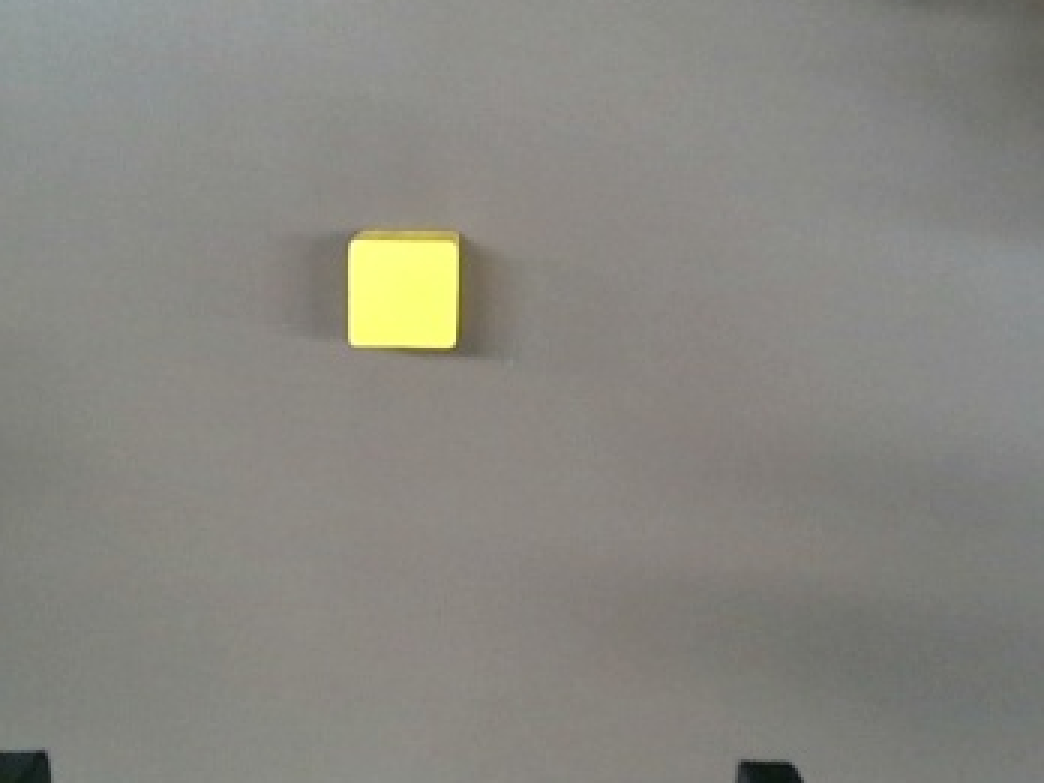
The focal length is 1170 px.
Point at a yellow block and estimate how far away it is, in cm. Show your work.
Position in the image: (403, 274)
Endpoints: (403, 232), (403, 346)
Size in the image = 346 − 232 = 114 px
Actual size ≈ 5.2 cm
Distance = focal length × actual size ÷ size in the image = 1170 × 5.2 ÷ 114 = 53.4 cm
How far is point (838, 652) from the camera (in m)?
0.616
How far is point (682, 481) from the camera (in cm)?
59.9
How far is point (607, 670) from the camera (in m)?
0.622
